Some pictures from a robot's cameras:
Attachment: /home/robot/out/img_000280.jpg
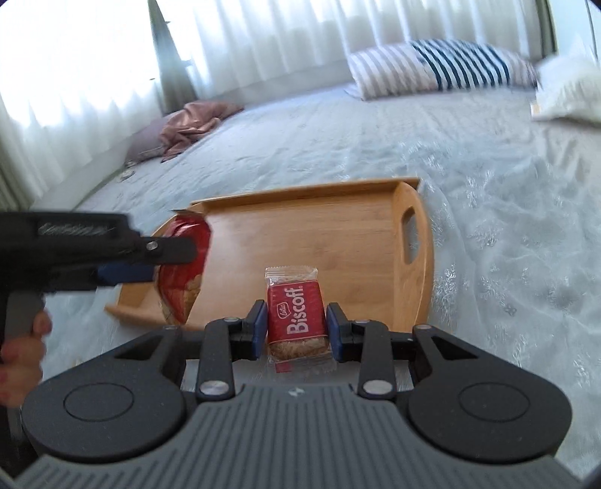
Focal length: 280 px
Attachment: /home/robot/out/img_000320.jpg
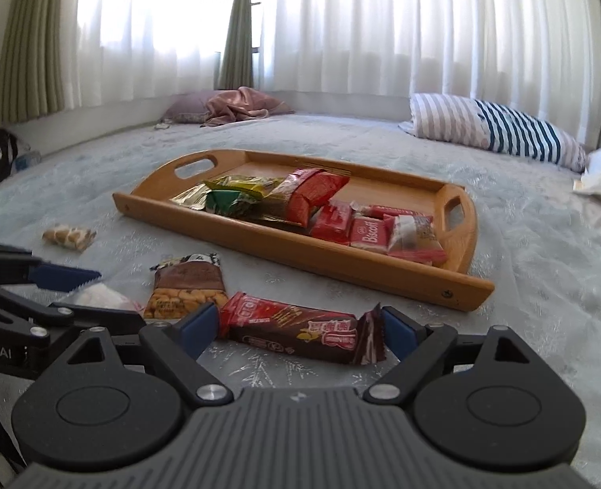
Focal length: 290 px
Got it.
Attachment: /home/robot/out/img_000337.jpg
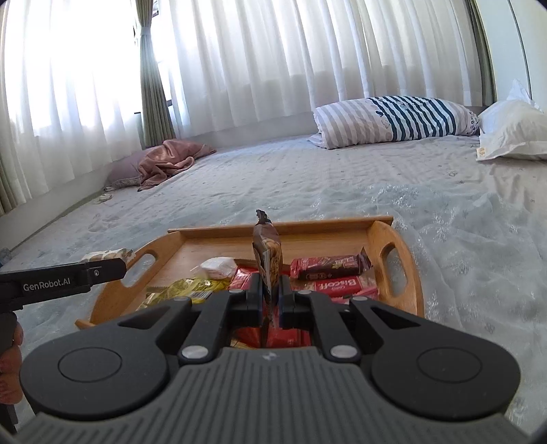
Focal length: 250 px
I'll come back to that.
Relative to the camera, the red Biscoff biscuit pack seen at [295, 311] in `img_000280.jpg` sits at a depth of 5 inches.
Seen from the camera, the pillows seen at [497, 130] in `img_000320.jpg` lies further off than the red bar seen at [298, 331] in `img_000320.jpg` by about 31 inches.
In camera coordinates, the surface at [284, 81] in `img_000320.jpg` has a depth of 64 inches.
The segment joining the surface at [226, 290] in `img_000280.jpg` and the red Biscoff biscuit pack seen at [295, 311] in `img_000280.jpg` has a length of 7 inches.
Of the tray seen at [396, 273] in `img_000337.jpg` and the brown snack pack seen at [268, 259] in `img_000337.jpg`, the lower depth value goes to the brown snack pack.
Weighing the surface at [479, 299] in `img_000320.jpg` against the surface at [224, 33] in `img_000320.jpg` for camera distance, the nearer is the surface at [479, 299] in `img_000320.jpg`.
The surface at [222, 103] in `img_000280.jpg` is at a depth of 56 inches.
